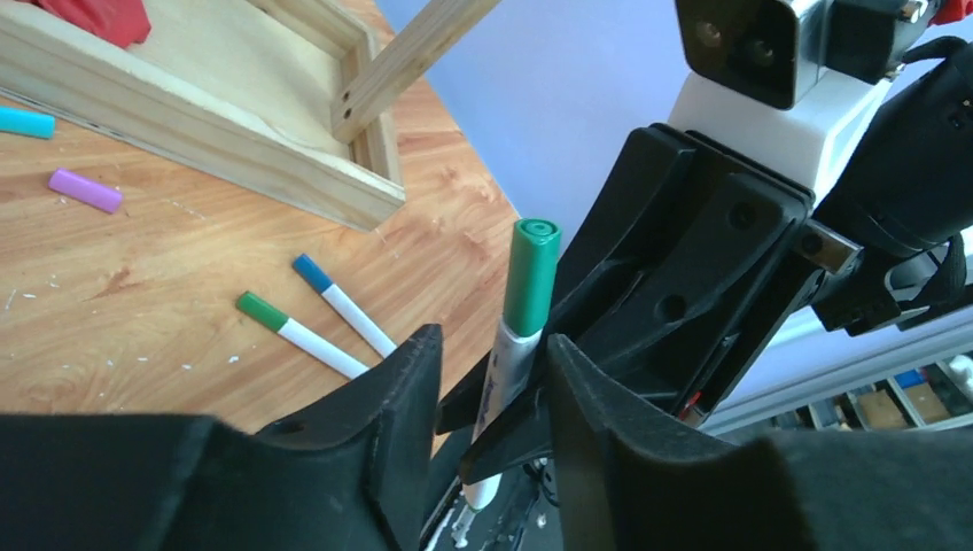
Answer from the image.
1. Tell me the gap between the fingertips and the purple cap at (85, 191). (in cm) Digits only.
25.4
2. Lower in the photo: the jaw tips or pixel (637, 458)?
pixel (637, 458)
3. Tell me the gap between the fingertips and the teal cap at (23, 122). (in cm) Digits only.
28.4
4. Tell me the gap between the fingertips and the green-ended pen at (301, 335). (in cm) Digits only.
21.5
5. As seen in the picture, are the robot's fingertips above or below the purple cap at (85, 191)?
below
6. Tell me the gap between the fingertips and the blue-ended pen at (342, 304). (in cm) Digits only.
24.2
